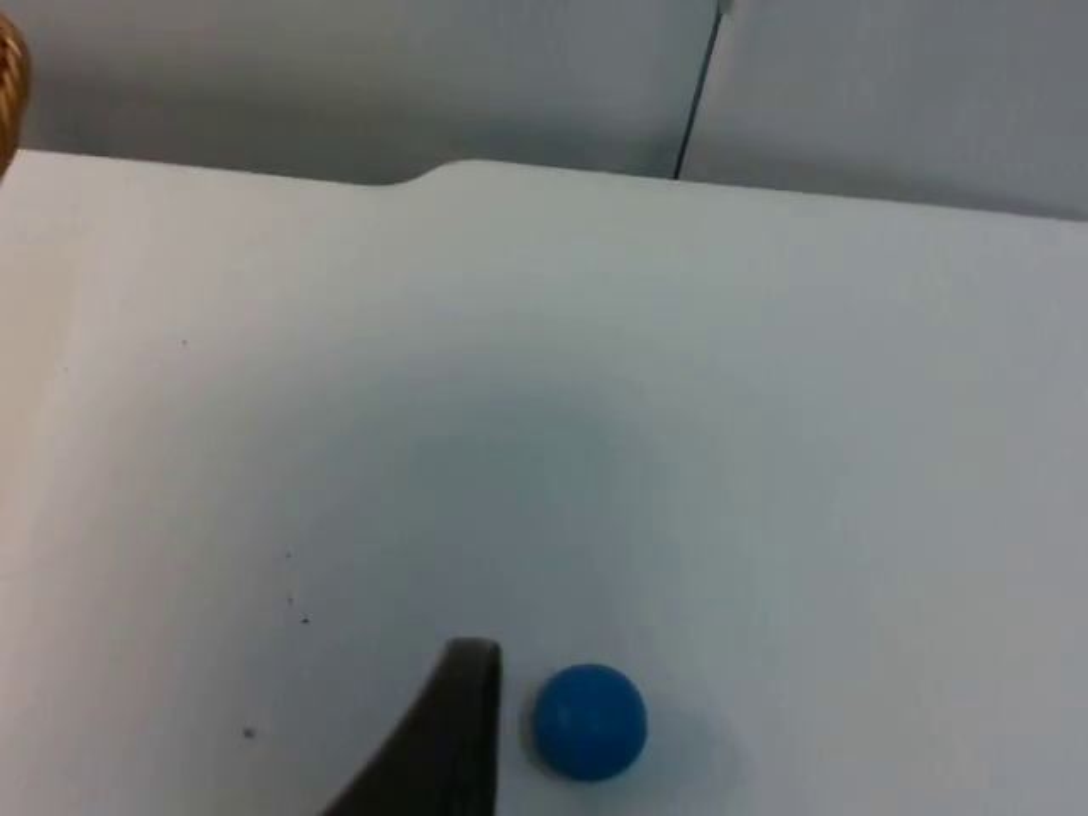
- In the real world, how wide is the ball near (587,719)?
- 0.04 m
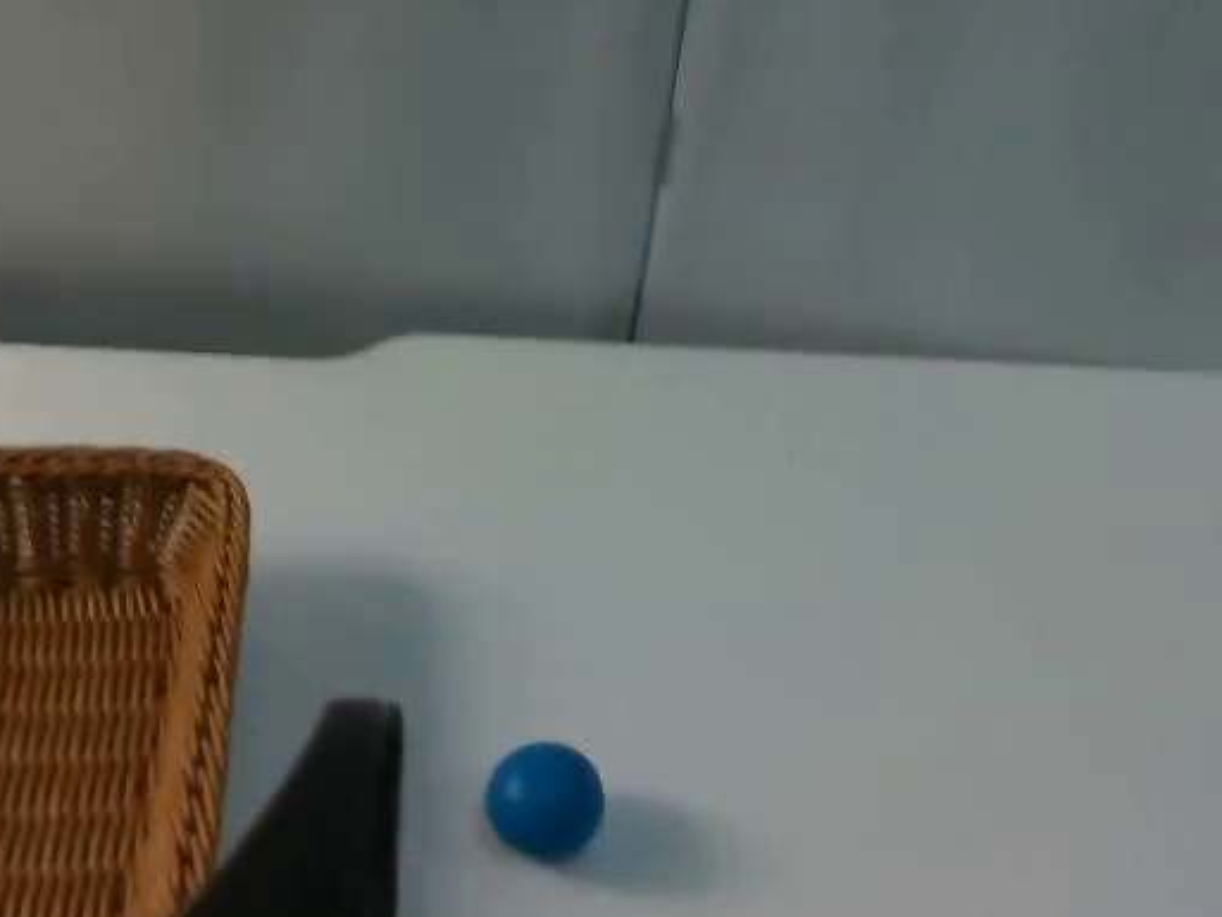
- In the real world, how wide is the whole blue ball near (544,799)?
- 0.04 m
